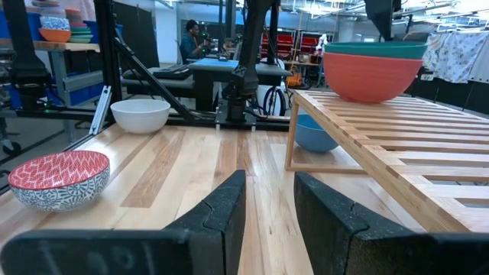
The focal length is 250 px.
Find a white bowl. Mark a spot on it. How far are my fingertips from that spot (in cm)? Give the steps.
Where the fingertips would meet: pixel (272, 181), depth ≈ 10.9 cm
White bowl: pixel (140, 114), depth ≈ 61.4 cm
Forward = object depth - fingertip depth = 61.4 - 10.9 = 50.5 cm
Right of the fingertips ≈ -28.0 cm
Down from the fingertips ≈ -8.1 cm
Distance = √(forward² + right² + down²) = √(50.5² + (-28.0)² + (-8.1)²) = 58.3 cm
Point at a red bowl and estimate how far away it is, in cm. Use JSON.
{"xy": [369, 79], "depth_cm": 35.5}
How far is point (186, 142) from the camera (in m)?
0.631
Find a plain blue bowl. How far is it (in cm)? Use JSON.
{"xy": [315, 140], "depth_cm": 59.0}
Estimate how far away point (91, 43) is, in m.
2.314
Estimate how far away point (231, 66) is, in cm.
108.4
